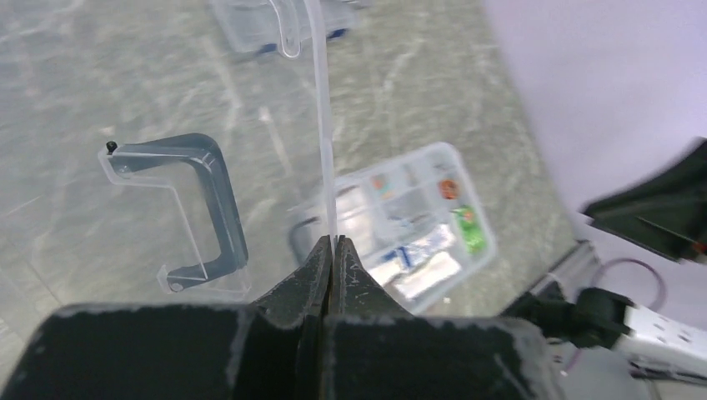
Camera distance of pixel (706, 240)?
31.3 cm
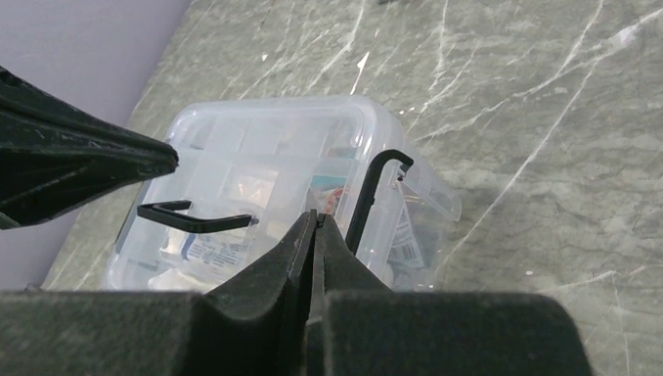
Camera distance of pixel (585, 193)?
27.3 cm
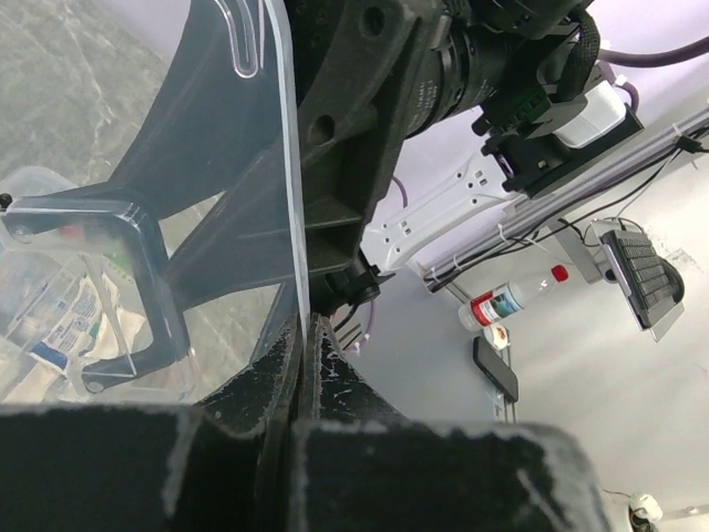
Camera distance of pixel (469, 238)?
97.7 cm
